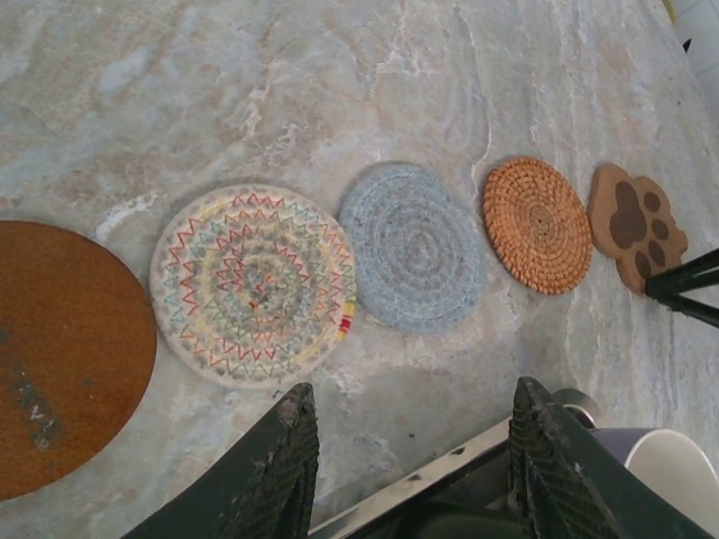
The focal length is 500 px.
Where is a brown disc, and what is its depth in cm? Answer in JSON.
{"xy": [78, 328], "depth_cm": 21.0}
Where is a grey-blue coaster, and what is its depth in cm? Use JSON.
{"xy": [413, 237], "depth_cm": 31.4}
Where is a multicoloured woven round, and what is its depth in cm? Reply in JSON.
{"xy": [253, 275], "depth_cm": 25.8}
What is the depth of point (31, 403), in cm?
19.5
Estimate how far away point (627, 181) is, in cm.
44.6
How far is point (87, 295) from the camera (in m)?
0.215
